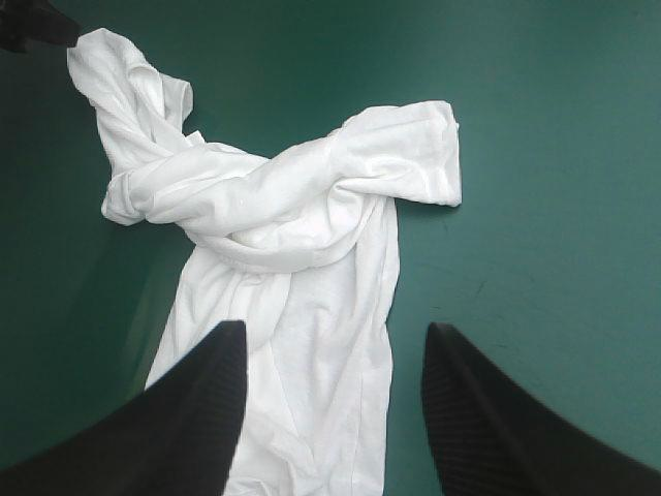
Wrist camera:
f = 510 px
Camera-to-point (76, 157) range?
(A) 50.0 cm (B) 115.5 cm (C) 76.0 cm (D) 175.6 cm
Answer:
A
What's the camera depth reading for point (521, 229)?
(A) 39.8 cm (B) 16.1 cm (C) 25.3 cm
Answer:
A
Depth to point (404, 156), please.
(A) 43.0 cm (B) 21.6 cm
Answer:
A
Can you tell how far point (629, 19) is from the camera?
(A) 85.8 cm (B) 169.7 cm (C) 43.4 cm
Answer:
C
